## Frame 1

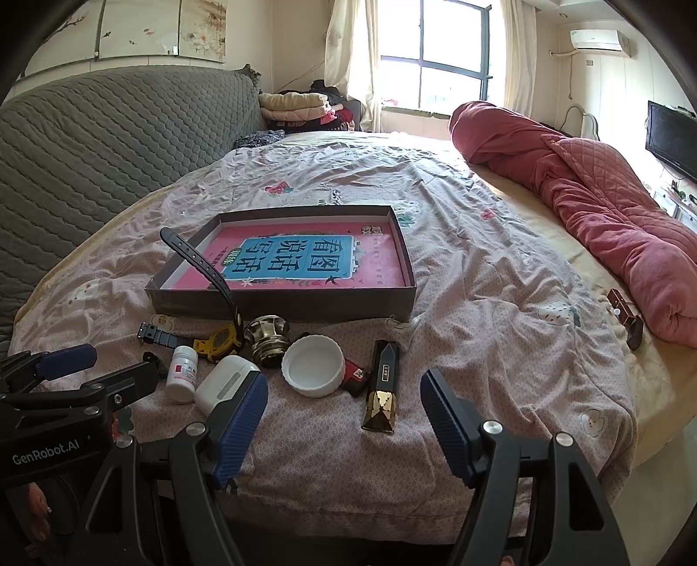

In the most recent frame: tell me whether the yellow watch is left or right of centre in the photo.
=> left
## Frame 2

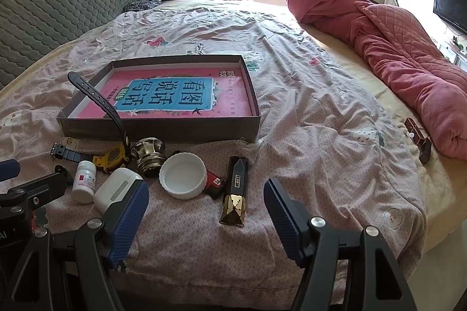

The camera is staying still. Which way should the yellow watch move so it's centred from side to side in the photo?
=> right
